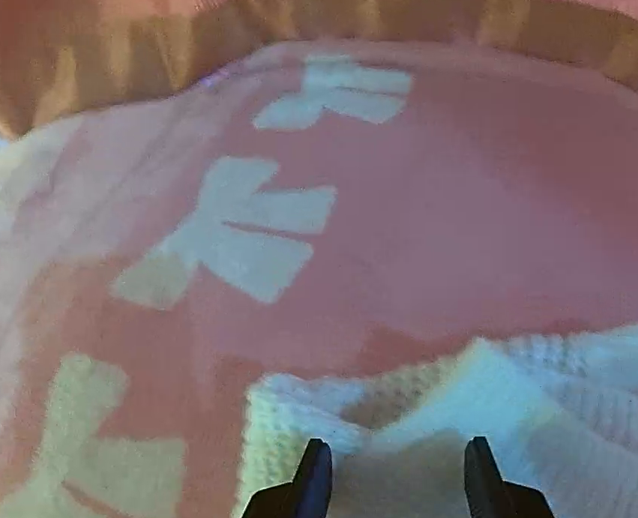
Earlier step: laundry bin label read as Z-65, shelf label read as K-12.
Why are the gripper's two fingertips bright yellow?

They aren't; they're black.

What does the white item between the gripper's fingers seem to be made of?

Knitted fabric

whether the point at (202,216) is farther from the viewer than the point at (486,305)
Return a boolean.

true

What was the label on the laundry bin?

The laundry bin's label was read as Z-65.

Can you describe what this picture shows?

A gripper with two black fingers is over a white knit item lying on pink fabric printed with pale bow shapes, with a tan band along the top.

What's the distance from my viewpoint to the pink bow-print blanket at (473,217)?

roughly 21.5 cm

